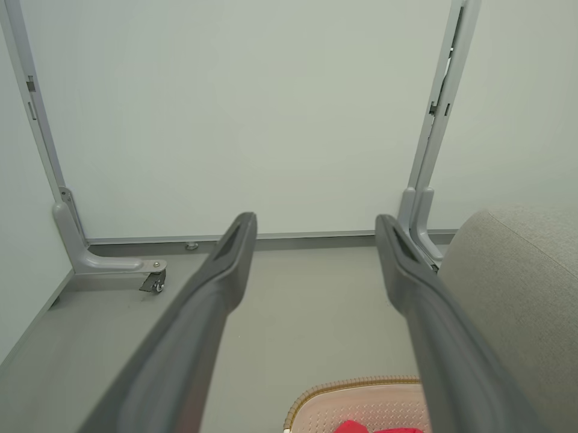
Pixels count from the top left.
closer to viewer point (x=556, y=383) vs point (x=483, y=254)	point (x=556, y=383)
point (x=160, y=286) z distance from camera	79.5 cm
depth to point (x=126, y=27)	62.1 cm
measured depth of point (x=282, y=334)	70.7 cm
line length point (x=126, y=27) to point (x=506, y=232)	87.9 cm
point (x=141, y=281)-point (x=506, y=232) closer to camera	point (x=506, y=232)
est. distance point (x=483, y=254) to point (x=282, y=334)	47.1 cm
